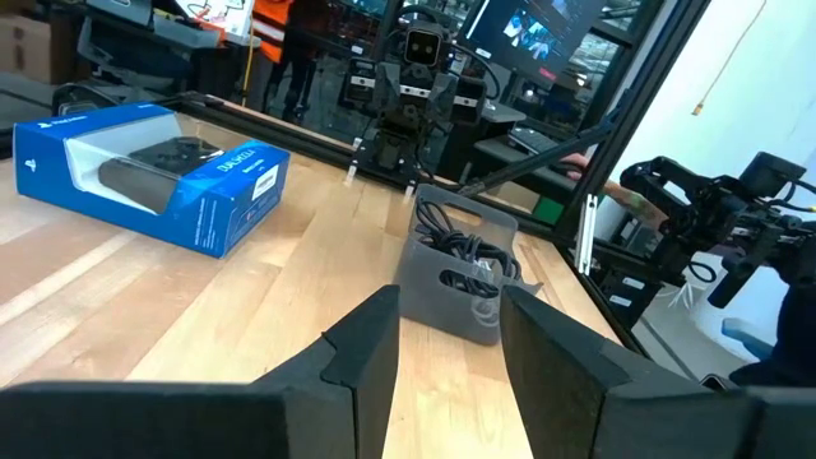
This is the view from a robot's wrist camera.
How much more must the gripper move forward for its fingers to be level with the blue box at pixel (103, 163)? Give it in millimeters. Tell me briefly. Roughly 258 millimeters.
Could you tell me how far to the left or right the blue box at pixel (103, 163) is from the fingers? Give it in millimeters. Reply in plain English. Roughly 280 millimeters to the left for the blue box at pixel (103, 163).
